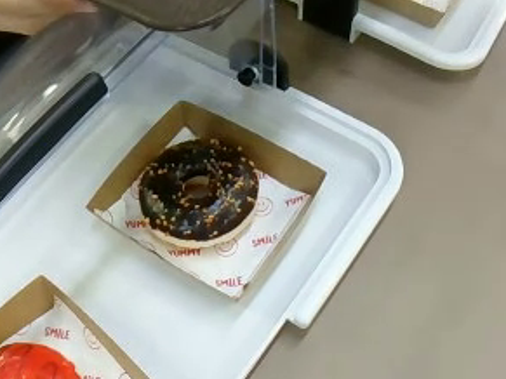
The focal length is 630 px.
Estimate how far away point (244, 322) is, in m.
0.460
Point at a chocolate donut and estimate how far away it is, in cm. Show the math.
Position in the image: (200, 186)
Opposite edges: (139, 192), (258, 192)
Size in pixels = 258 - 139 = 119 px
True size ≈ 9.1 cm
Depth = focal length * true size / size in pixels = 630 * 9.1 / 119 = 48.2 cm
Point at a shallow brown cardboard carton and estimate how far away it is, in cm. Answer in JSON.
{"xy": [37, 296], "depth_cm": 45.5}
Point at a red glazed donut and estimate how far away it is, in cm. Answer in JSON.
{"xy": [18, 369], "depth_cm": 42.2}
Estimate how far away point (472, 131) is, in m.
0.535
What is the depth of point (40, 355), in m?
0.427
